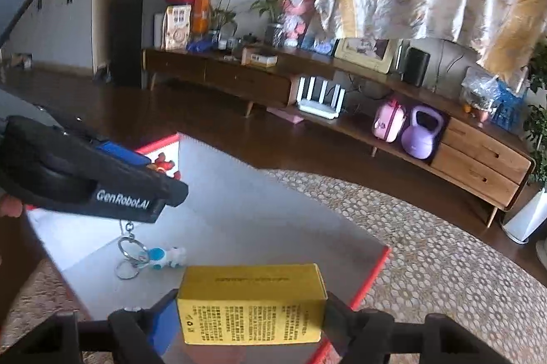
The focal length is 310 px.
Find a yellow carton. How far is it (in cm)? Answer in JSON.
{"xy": [251, 306], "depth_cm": 11.6}
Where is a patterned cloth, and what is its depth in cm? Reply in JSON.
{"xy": [447, 273], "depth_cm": 39.2}
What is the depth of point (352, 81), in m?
1.673
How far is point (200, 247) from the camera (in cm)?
37.4
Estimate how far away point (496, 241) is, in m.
1.278
